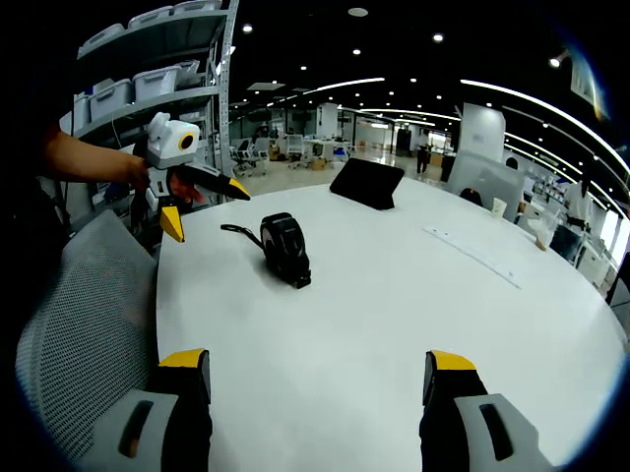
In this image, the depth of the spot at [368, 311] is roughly 25.5 cm.
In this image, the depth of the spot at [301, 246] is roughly 28.7 cm.
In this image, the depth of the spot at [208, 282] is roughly 28.8 cm.
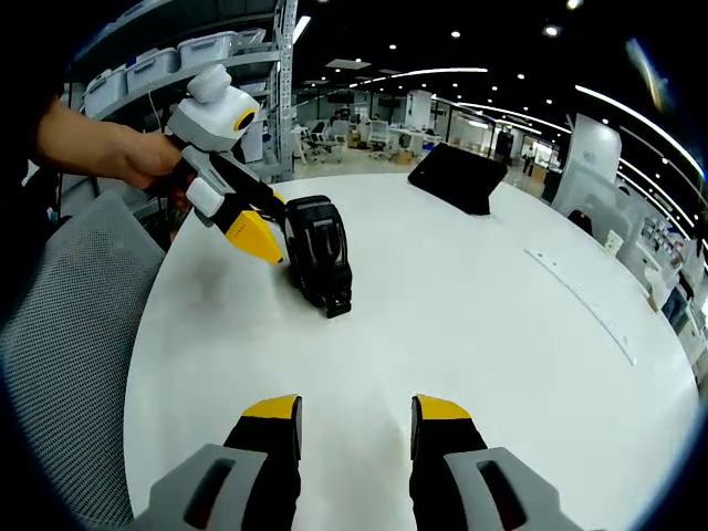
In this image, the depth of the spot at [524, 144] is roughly 375.3 cm.
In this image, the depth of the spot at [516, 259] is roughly 31.3 cm.
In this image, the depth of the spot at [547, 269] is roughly 30.2 cm.
